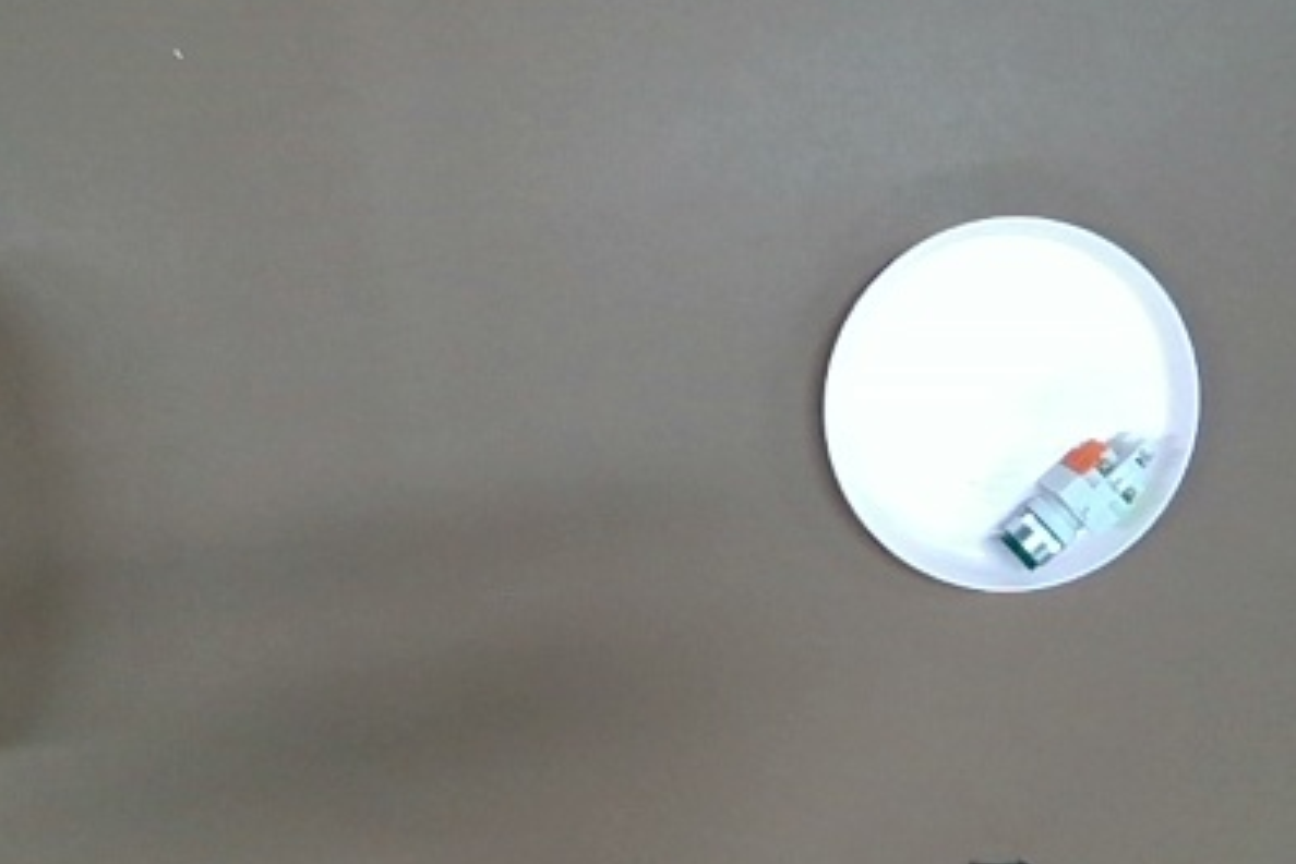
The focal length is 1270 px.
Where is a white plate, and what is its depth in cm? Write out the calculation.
Position in the image: (1009, 342)
Endpoints: (826, 404), (1199, 404)
Size in the image = 1199 - 826 = 373 px
True size: about 18.5 cm
Depth = focal length * true size / size in the image = 1270 * 18.5 / 373 = 63.0 cm
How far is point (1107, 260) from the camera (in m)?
0.62
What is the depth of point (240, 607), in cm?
65.0
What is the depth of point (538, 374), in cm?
63.6
